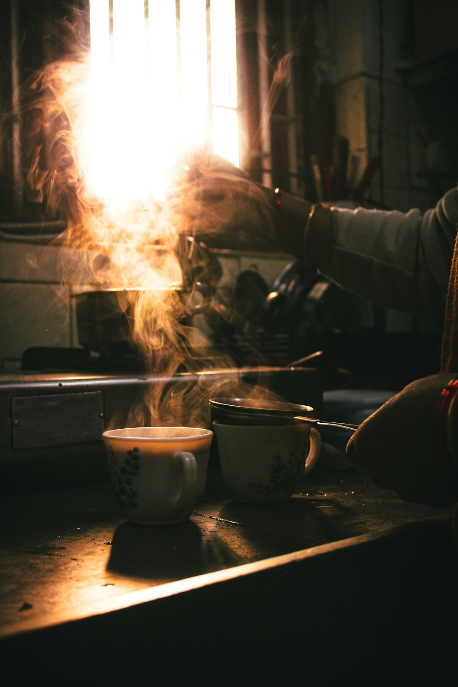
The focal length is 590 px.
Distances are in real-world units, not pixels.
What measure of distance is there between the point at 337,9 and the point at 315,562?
8.58 feet

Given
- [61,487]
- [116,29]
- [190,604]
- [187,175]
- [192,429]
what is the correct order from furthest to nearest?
1. [116,29]
2. [187,175]
3. [61,487]
4. [192,429]
5. [190,604]

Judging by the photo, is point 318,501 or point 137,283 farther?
point 137,283

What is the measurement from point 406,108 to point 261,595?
8.57ft

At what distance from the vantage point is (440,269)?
1181 mm

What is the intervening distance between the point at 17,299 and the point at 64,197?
35 centimetres

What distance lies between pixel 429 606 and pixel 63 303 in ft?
4.29

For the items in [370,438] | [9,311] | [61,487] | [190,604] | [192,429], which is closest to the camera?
[190,604]

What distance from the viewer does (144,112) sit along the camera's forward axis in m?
1.89

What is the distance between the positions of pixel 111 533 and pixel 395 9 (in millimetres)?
2681

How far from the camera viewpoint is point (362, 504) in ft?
2.35

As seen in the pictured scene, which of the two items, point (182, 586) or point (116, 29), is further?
point (116, 29)

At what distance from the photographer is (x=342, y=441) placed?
3.55 feet

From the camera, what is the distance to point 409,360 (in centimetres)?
176

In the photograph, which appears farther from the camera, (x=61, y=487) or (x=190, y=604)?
(x=61, y=487)

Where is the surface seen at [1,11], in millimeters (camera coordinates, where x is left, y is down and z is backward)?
(611, -893, -1578)

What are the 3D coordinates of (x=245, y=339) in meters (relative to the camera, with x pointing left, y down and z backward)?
(-0.04, -0.01, -1.53)

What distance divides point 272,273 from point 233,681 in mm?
1810

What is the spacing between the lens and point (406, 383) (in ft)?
5.67

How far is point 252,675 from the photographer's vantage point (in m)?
0.45

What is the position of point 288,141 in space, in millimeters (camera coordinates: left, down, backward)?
(-245, -832, -2422)

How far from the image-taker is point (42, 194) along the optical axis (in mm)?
1679

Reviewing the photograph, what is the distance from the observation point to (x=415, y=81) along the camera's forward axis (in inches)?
101
